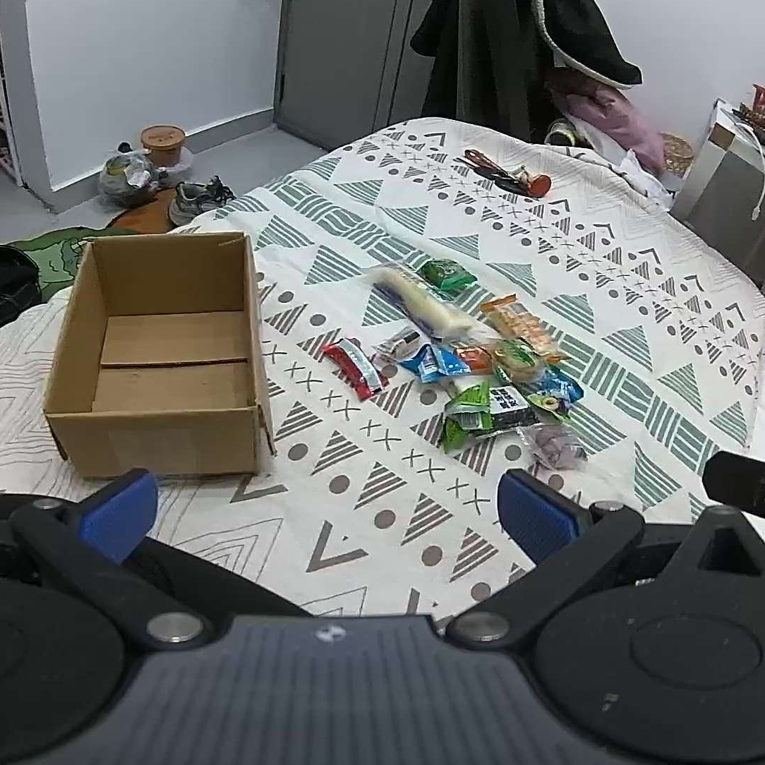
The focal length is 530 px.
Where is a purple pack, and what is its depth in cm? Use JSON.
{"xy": [554, 445], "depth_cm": 40.8}
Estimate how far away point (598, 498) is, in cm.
40.2
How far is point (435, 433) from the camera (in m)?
0.451
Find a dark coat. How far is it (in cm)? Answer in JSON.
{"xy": [581, 16], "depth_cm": 80.5}
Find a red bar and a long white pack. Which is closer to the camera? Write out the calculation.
Red bar: at (353, 365), depth ≈ 49.0 cm
Long white pack: at (422, 301), depth ≈ 54.3 cm
Compare the depths: 49.0 < 54.3
Answer: red bar
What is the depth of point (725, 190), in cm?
95.9
